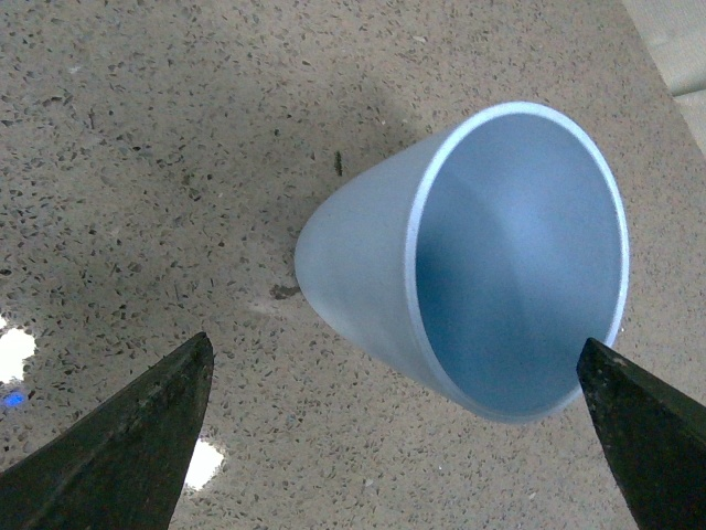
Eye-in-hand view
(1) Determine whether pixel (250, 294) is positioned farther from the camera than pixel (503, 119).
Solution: Yes
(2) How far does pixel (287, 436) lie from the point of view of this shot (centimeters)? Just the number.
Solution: 18.7
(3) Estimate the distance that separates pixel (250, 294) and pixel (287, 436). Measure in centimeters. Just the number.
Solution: 6.3
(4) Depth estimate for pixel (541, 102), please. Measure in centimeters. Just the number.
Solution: 26.2
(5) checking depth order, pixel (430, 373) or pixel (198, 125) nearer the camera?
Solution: pixel (430, 373)
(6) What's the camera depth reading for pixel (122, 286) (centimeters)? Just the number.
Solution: 15.5
